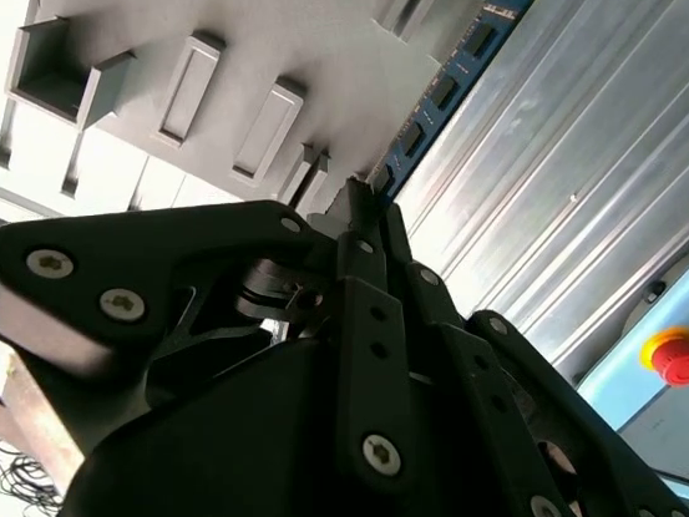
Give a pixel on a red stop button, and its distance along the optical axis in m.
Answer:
(678, 356), 0.302 m

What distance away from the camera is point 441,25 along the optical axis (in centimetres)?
24.7

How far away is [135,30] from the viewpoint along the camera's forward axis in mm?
243

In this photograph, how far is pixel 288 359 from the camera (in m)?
0.084

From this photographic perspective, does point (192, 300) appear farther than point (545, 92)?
No

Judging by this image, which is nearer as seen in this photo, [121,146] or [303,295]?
[303,295]

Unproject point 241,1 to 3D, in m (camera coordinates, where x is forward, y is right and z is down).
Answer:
(0.237, -0.051, -0.126)

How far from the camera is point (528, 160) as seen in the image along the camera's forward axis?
0.293 m

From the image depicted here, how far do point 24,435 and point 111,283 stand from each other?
0.089ft

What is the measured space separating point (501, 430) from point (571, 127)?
0.819ft

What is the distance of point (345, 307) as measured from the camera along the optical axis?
0.308 ft

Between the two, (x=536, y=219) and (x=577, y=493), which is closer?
(x=577, y=493)

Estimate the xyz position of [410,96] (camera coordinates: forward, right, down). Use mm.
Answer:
(266, 35, -87)

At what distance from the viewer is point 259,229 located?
0.109 m

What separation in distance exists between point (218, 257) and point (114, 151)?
0.223 m

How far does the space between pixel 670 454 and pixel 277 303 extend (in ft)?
1.325

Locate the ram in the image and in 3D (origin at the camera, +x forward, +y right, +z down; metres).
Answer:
[451, 76], at (0.149, 0.032, -0.055)

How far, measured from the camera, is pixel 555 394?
108 mm

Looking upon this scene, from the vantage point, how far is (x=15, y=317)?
2.74 inches
